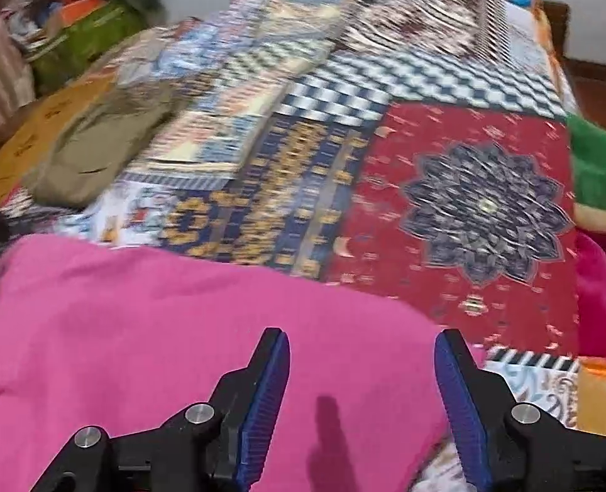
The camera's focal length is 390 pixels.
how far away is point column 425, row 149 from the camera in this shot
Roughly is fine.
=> 28 cm
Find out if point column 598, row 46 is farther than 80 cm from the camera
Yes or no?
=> yes
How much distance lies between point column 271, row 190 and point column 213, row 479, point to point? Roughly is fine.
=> 23 cm
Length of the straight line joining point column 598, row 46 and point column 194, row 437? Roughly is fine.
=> 180 cm
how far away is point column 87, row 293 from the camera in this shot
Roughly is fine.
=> 23 cm
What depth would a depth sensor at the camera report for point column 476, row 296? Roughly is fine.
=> 22 cm
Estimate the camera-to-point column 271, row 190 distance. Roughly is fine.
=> 28 cm
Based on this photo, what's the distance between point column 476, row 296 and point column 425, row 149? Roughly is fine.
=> 12 cm
